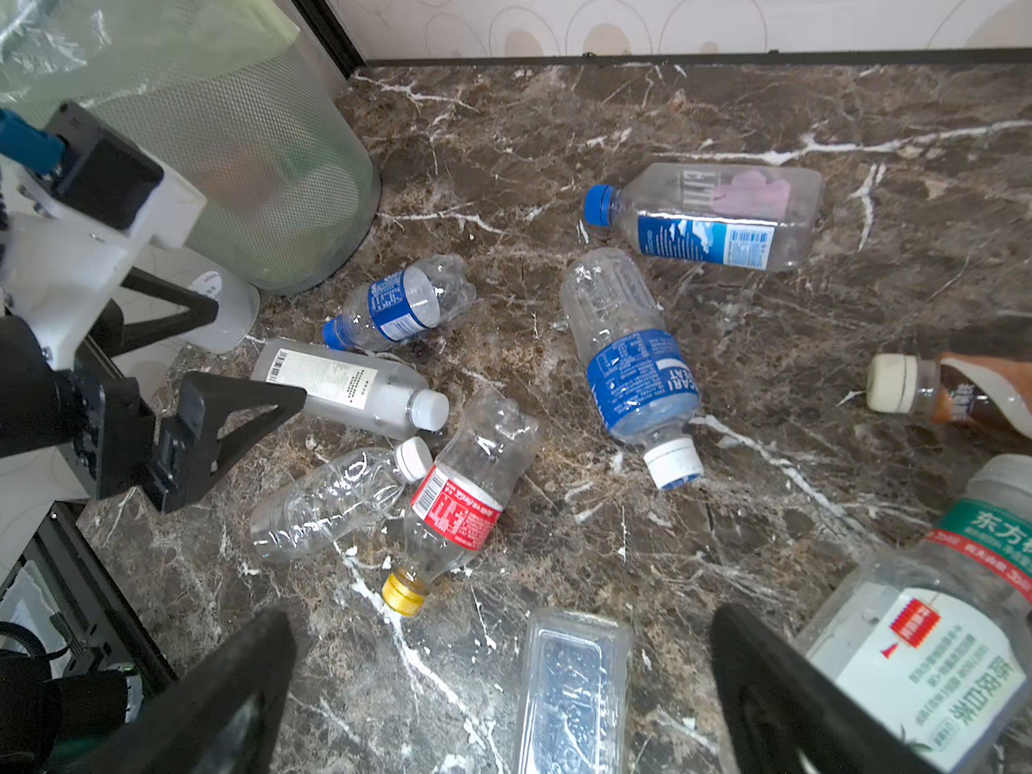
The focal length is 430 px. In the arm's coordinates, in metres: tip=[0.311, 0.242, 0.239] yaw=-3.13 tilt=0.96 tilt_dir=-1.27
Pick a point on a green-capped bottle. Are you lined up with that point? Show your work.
Green-capped bottle: at (928, 644)
Spot straight below the gripper: (628, 605)
Error right in the picture ~ 0.132 m
Error up in the picture ~ -0.014 m
Picture right, in the arm's axes = (cos(yaw), sin(yaw)) = (cos(-3.13), sin(-3.13)) = (-1.000, -0.012)
Picture up, in the arm's axes = (-sin(yaw), cos(yaw)) = (0.012, -1.000)
Move = error right * picture right + error up * picture up = 0.132 * (-1.000, -0.012) + (-0.014) * (0.012, -1.000) = (-0.132, 0.012) m
Target = tip + move = (0.311, 0.242) + (-0.132, 0.012) = (0.179, 0.254) m
Distance to move = sqrt((-0.132)**2 + 0.012**2) = 0.133 m
Lined up (within 0.02 m)? 0.133 >= 0.02, so no
